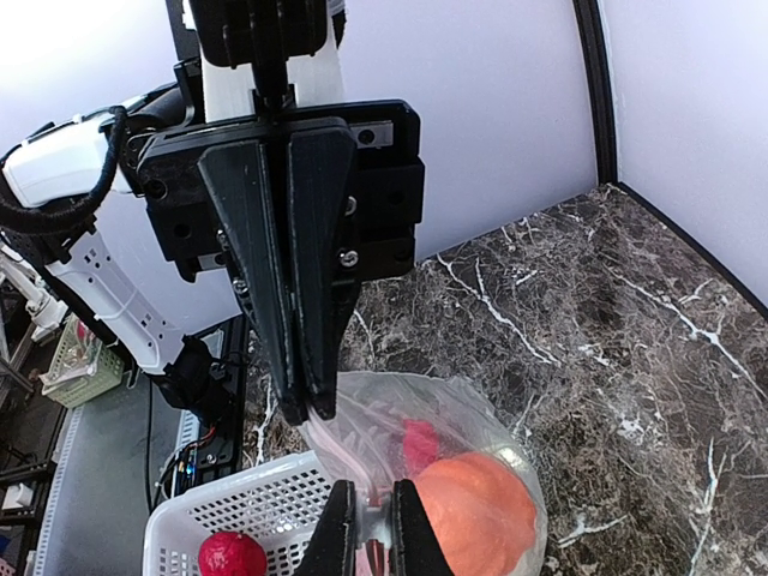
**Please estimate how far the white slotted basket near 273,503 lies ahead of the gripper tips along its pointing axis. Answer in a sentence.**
The remaining forward travel before the fingers are even with the white slotted basket near 273,503 is 180 millimetres.

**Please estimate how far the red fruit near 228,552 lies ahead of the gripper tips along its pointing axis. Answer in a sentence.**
The remaining forward travel before the fingers are even with the red fruit near 228,552 is 126 millimetres.

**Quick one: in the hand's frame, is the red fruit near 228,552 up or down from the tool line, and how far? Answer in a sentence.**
The TCP, moving up or down in the gripper frame to center on the red fruit near 228,552, needs to go 293 millimetres down.

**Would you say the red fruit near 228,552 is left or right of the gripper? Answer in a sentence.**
To reach the red fruit near 228,552, the hand has to go left.

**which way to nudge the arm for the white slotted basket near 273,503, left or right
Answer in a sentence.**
With the gripper as reference, the white slotted basket near 273,503 sits to the left.

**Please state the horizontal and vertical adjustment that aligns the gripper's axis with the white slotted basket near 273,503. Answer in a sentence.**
In the gripper's own frame, pointing the fingers straight at the white slotted basket near 273,503 calls for a shift of 103 millimetres left and 272 millimetres down.

